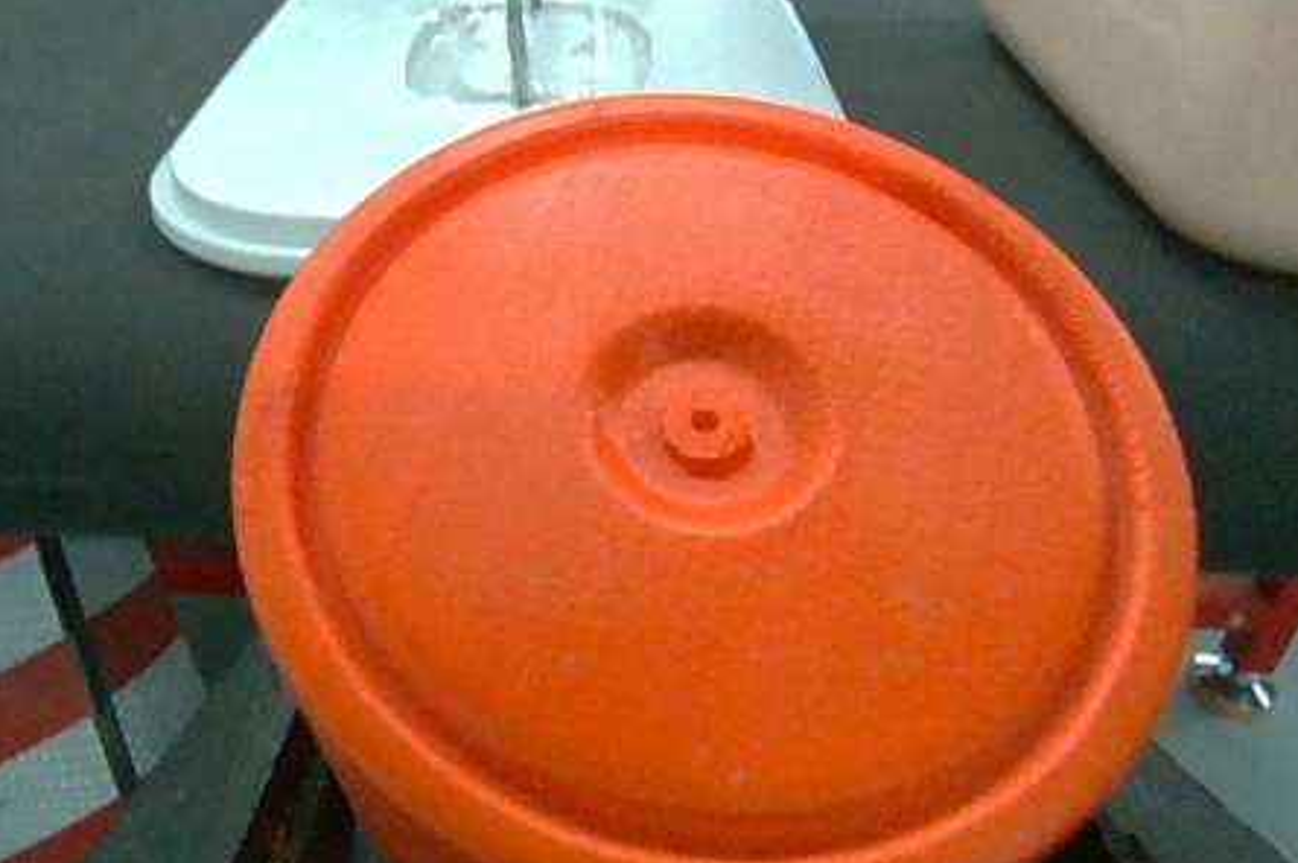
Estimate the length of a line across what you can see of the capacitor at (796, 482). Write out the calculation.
True size: about 4.8 cm
Endpoints: (318, 737), (1113, 313)
Apparent size = sqrt((1113 - 318)^2 + (737 - 313)^2) = 901 px
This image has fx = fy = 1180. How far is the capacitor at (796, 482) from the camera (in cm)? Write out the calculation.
Depth = focal length * true size / apparent size = 1180 * 4.8 / 901 = 6.3 cm
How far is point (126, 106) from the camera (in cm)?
47.8
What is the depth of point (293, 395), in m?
0.062
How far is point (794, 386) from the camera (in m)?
0.063
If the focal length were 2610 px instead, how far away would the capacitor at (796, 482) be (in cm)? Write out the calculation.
Depth = focal length * true size / apparent size = 2610 * 4.8 / 901 = 13.9 cm
